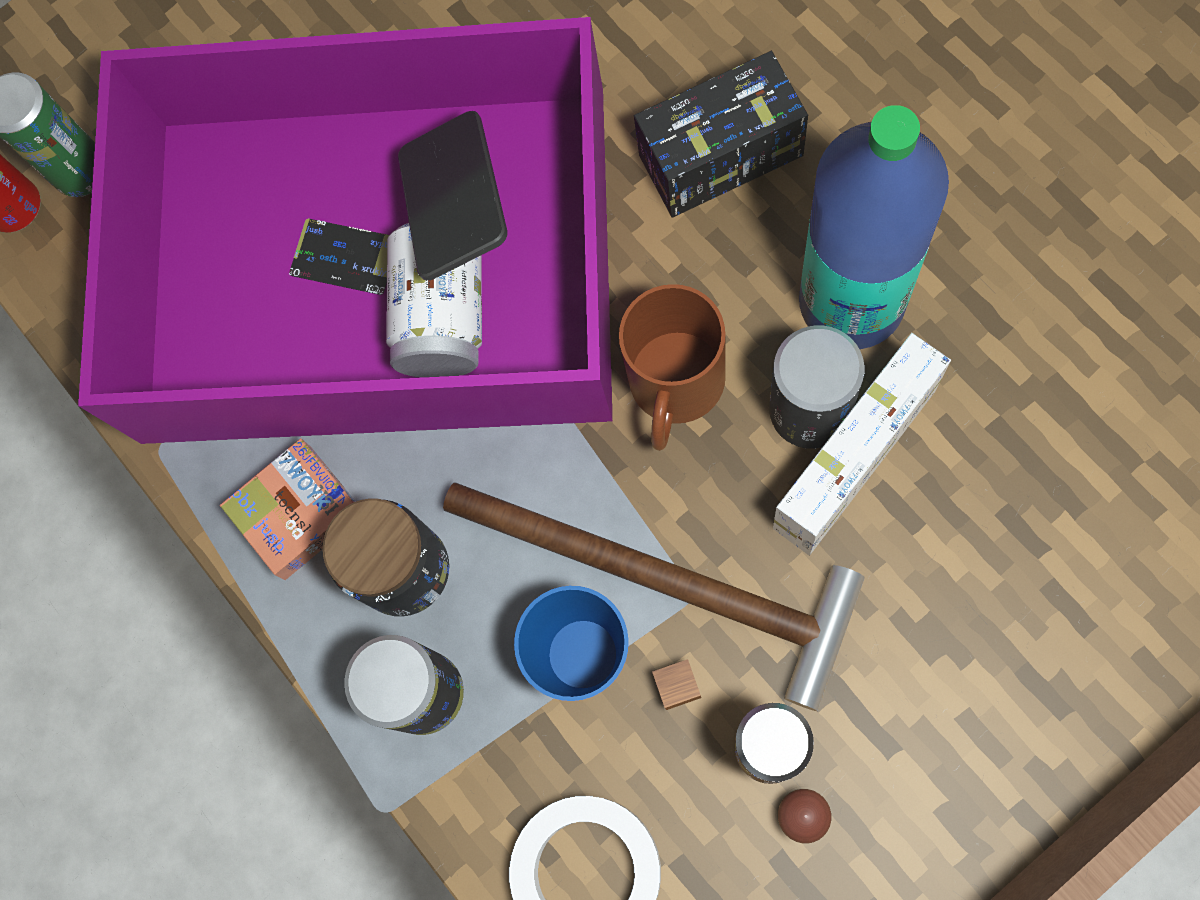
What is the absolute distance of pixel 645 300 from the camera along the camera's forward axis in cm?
108.6

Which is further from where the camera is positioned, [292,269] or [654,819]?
[292,269]

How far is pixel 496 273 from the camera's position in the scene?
47.55 inches

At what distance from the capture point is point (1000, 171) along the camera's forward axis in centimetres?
119.4

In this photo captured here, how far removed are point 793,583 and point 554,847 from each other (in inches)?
10.89

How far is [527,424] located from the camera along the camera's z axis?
46.20 inches

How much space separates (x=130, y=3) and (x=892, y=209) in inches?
30.39

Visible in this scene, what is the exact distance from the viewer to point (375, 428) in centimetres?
117.3

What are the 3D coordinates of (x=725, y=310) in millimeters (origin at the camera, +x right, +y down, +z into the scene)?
(105, -116, 1185)

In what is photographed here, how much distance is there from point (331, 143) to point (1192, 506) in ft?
2.555

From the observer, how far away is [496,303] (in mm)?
1201

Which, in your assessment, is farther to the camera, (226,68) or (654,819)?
(226,68)

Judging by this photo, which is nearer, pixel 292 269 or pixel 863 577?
pixel 863 577

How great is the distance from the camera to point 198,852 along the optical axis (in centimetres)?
181.2

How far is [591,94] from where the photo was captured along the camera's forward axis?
1.111 meters

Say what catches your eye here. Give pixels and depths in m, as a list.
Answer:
- card [341,256]: 1.223 m
- jar [431,314]: 1.122 m

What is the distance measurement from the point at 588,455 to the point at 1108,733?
0.456 metres

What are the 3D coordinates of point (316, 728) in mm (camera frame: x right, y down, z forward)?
(-366, 359, 1837)
